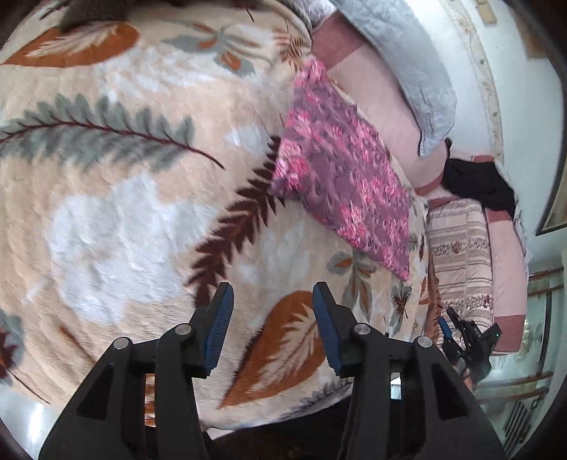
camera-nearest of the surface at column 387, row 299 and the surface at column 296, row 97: the surface at column 296, row 97
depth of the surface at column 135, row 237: 120 mm
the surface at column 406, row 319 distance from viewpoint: 443 mm
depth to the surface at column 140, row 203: 125 mm
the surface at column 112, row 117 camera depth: 110 mm
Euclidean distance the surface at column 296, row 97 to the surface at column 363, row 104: 349 mm
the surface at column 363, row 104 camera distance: 487 mm
